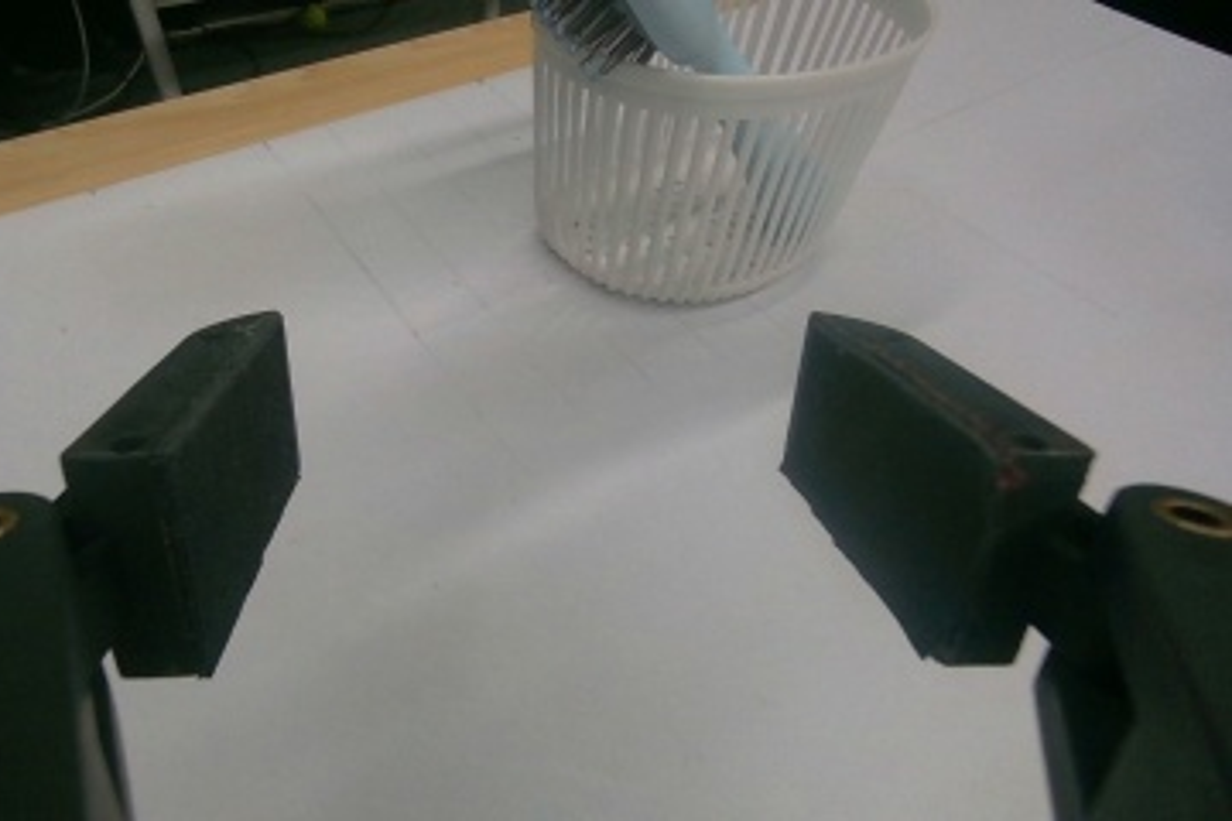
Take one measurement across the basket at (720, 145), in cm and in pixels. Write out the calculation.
Physical size ≈ 11.7 cm
Opposite edges: (535, 152), (867, 152)
Size in the image = 867 − 535 = 332 px
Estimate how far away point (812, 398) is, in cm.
10.3
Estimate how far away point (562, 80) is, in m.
0.237
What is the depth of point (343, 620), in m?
0.203
